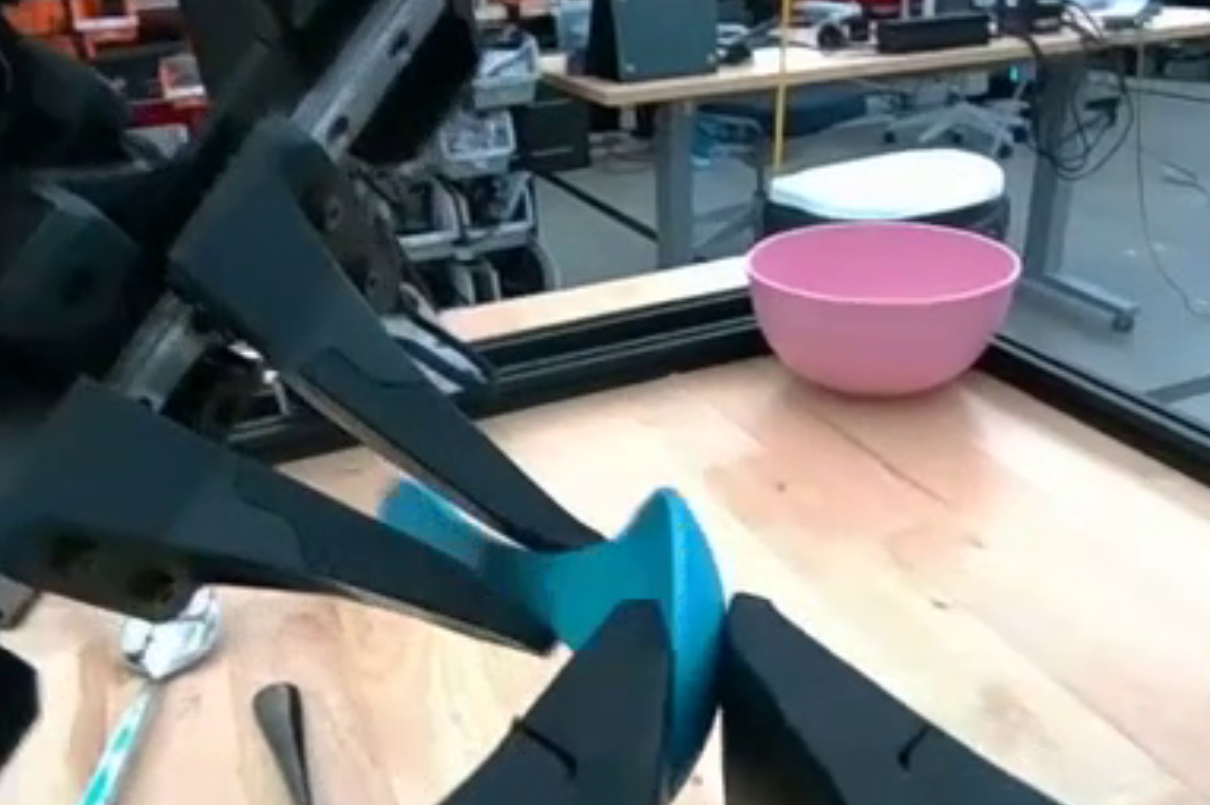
If the teal utensil @ column 650, row 565 were picked up and set down at the pink bowl @ column 847, row 337, it would have traveled across the image to the right.
Compared with the teal utensil @ column 650, row 565, the pink bowl @ column 847, row 337 is, in distance from the camera, farther.
Along the image's vertical axis, the pink bowl @ column 847, row 337 is displaced from the teal utensil @ column 650, row 565 in this direction: up.
